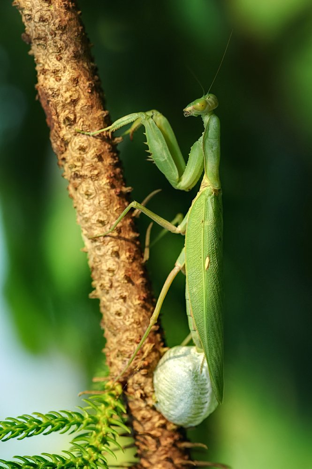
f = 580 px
size check: the praying mantis near x=190, y=227 or the foam egg case, which wins?
Options: the praying mantis | the foam egg case
-> the praying mantis
will need to grip the foam egg case, how wide is it
Options: 2.9 cm | 1.4 cm
-> 1.4 cm
Straight-line distance, the foam egg case near x=183, y=387 to the praying mantis near x=190, y=227?
Options: 2.3 cm | 3.9 cm | 6.3 cm | 10.4 cm
-> 3.9 cm
